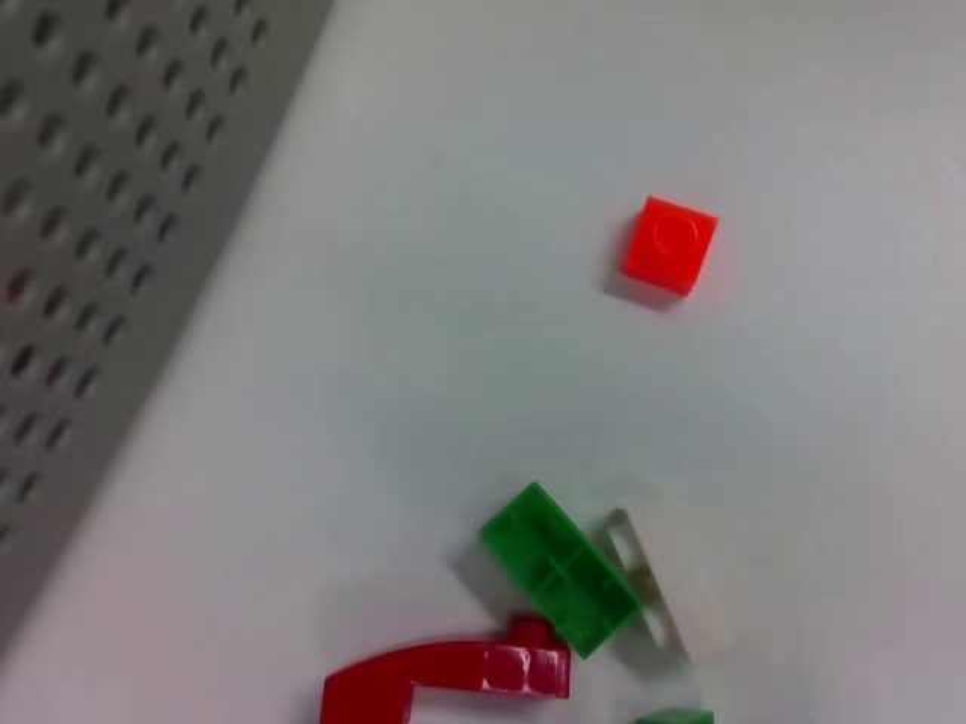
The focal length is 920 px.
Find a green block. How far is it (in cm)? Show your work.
Pixel: (559, 570)
Edges: (503, 506), (615, 632)
Size in pixels = √((615 − 503)² + (632 − 506)²) = 169 px
Actual size ≈ 3.2 cm
Distance from the camera = focal length × actual size / size in pixels = 920 × 3.2 / 169 = 17.4 cm
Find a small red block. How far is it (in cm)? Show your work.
Pixel: (670, 242)
Edges: (652, 285), (681, 205)
Size in pixels = √((681 − 652)² + (285 − 205)²) = 85 px
Actual size ≈ 1.7 cm
Distance from the camera = focal length × actual size / size in pixels = 920 × 1.7 / 85 = 18.4 cm
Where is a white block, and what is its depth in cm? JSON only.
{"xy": [679, 581], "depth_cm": 17.7}
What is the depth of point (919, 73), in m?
0.203
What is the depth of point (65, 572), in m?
0.196
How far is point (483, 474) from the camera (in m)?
0.196
